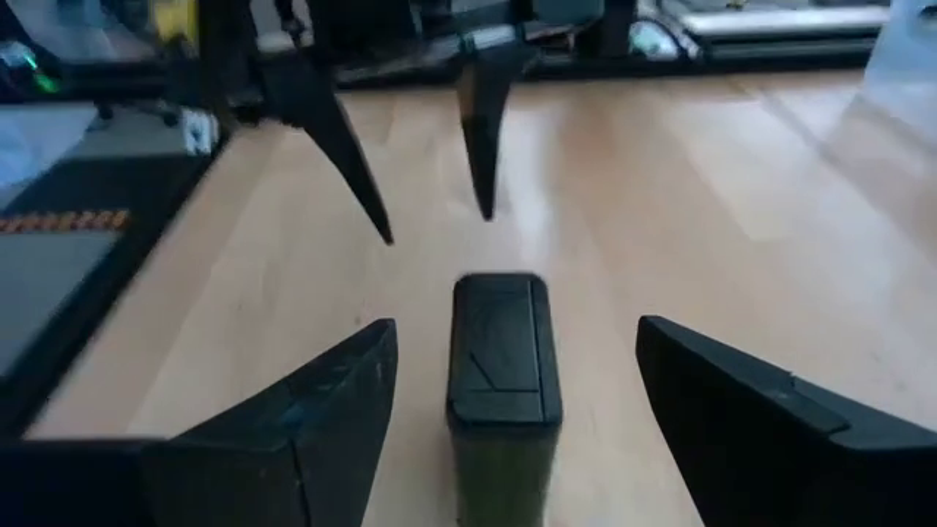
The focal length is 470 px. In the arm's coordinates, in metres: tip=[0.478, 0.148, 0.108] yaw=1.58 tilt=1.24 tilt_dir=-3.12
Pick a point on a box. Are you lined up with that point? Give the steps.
Box: at (504, 365)
Where the gripper would land if lowered vertically: (512, 387)
Gap right in the picture: about -0.002 m
Gap up in the picture: about 0.007 m
Picture right, in the arm's axes = (cos(yaw), sin(yaw)) = (cos(1.58), sin(1.58)) = (-0.009, 1.000)
Picture up, in the arm's axes = (-sin(yaw), cos(yaw)) = (-1.000, -0.009)
Move = gap right * picture right + gap up * picture up = -0.002 * (-0.009, 1.000) + 0.007 * (-1.000, -0.009) = (-0.007, -0.002) m
Target = tip + move = (0.478, 0.148) + (-0.007, -0.002) = (0.471, 0.146) m
Distance to move = sqrt((-0.007)^2 + (-0.002)^2) = 0.007 m
Lined up (within 0.02 m)? 0.007 < 0.02, so yes
